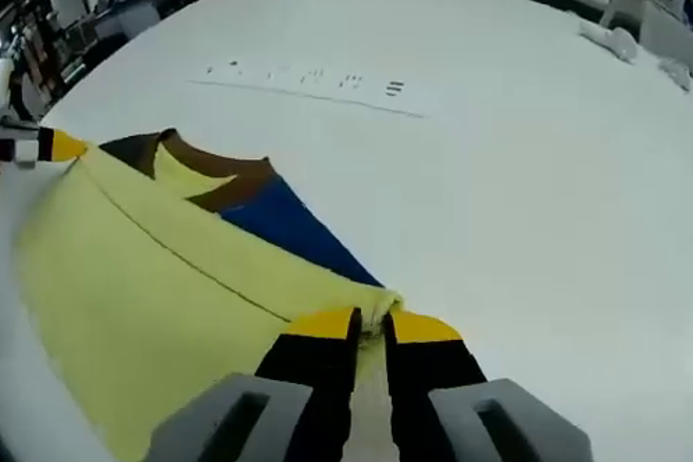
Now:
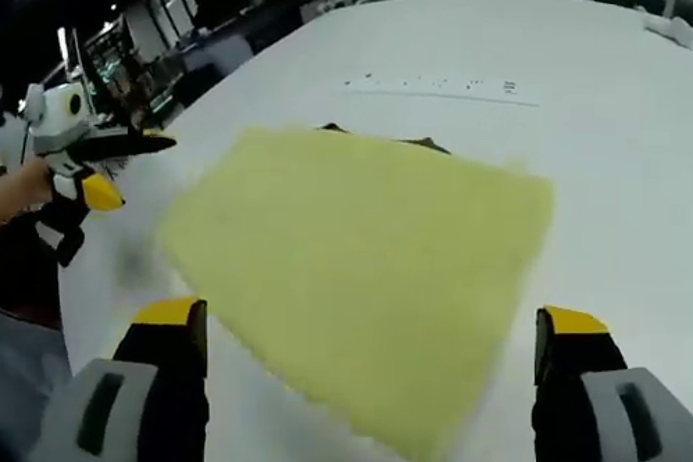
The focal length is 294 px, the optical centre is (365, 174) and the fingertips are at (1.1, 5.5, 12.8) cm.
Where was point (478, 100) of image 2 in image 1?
[349, 103]
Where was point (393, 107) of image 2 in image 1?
[243, 107]
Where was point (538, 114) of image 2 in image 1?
[423, 122]
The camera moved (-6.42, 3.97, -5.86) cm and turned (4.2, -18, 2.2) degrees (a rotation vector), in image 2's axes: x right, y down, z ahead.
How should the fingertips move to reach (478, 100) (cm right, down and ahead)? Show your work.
Same point in image 1: (349, 103)
Lens distortion: too large to triangulate
Depth by eye ≈ 30.5 cm
Right of the camera ≈ 12.6 cm
Down from the camera ≈ -8.2 cm
From the fingertips = (right, down, depth) − fingertips = (12.6, -8.2, 30.5) − (1.1, 5.5, 12.8) = (11.5, -13.7, 17.7) cm
Would closing now pinch that exact spot? no
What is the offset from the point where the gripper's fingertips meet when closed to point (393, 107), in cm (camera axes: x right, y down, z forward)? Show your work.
Same point in image 1: (243, 107)
Lens distortion: too large to triangulate
Depth by eye ≈ 34.0 cm
Right of the camera ≈ 3.3 cm
Down from the camera ≈ -7.9 cm
From the fingertips = (right, down, depth) − fingertips = (3.3, -7.9, 34.0) − (1.1, 5.5, 12.8) = (2.2, -13.4, 21.2) cm
Would closing now pinch that exact spot? no
